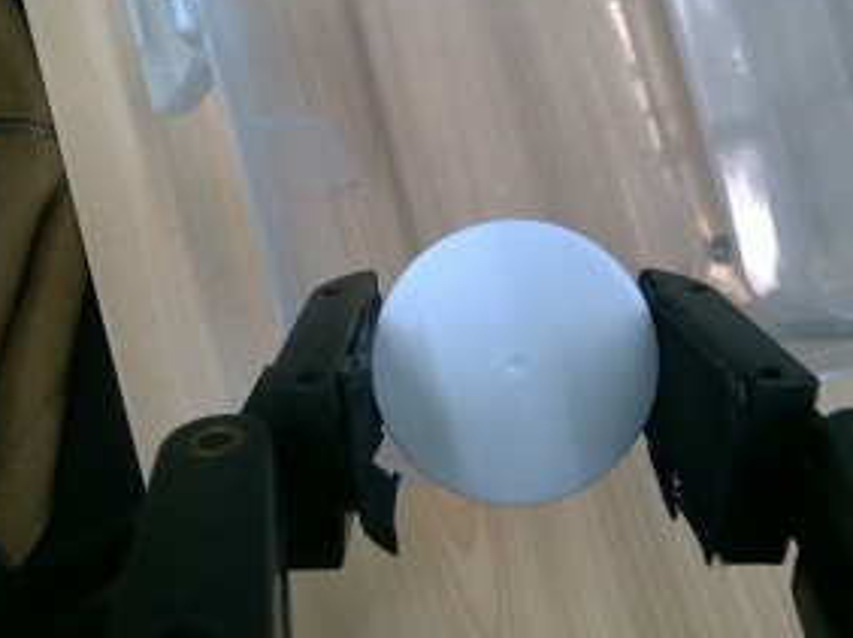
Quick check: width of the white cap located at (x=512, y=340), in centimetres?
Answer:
3.9 cm
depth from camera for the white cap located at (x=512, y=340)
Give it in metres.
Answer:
0.088 m
